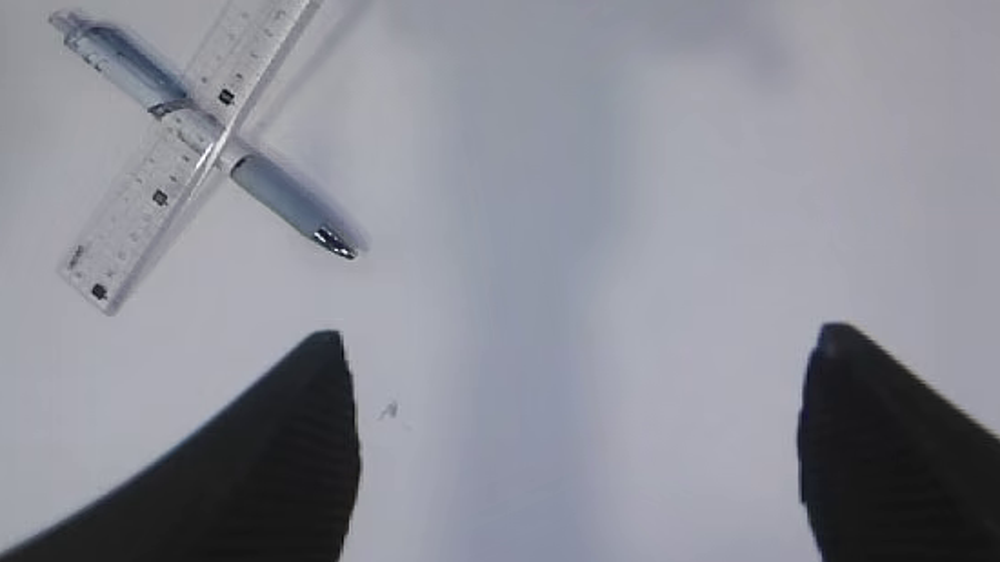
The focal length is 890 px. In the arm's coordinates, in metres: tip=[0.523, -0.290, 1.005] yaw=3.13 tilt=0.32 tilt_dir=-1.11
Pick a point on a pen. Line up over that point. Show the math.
Pen: at (110, 50)
Where the gripper would land: (643, 153)
Gap right in the image ≈ -0.203 m
Gap up in the image ≈ 0.037 m
Image right, in the arm's axes = (cos(yaw), sin(yaw)) = (cos(3.13), sin(3.13)) = (-1.000, 0.012)
Image up, in the arm's axes = (-sin(yaw), cos(yaw)) = (-0.012, -1.000)
Move = gap right * image right + gap up * image up = -0.203 * (-1.000, 0.012) + 0.037 * (-0.012, -1.000) = (0.203, -0.039) m
Goal = tip + move = (0.523, -0.290) + (0.203, -0.039) = (0.726, -0.329) m
Distance to move = sqrt(0.203^2 + (-0.039)^2) = 0.207 m
Already lined up (within 0.02 m)? 0.207 >= 0.02, so no
